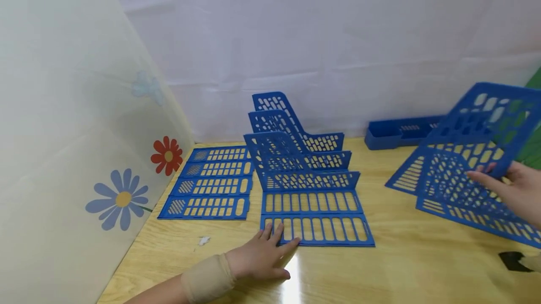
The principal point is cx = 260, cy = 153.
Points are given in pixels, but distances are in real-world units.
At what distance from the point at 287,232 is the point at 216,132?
0.459m

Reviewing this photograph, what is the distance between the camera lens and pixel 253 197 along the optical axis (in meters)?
0.575

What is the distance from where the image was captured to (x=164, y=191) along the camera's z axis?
0.645 metres

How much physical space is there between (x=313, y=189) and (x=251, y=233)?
21.0 cm

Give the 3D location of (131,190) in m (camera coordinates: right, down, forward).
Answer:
(-0.350, 0.113, 0.540)

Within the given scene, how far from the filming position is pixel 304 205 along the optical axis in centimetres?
52.8

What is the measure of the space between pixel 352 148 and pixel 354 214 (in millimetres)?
280

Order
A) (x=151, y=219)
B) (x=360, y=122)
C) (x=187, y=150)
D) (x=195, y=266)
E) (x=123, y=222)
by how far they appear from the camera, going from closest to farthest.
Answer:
1. (x=195, y=266)
2. (x=123, y=222)
3. (x=151, y=219)
4. (x=360, y=122)
5. (x=187, y=150)

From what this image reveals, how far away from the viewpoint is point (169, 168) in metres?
0.691

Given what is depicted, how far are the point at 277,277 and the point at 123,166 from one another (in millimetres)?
474

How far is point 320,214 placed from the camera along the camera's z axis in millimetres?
496

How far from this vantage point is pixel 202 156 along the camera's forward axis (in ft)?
2.493

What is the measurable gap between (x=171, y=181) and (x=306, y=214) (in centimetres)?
45.7

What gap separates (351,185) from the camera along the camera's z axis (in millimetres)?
526

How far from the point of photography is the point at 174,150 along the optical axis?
70.9cm

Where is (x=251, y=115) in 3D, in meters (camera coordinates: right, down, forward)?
(-0.020, -0.095, 0.462)

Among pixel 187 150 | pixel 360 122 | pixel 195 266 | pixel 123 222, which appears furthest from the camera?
pixel 187 150

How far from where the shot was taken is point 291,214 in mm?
509

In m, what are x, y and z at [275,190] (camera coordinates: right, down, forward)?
(0.044, 0.120, 0.577)

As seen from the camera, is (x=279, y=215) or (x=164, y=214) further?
(x=164, y=214)

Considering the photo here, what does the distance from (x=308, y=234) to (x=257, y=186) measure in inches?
8.13

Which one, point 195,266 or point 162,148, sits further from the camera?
point 162,148

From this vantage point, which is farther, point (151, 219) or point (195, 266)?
point (151, 219)
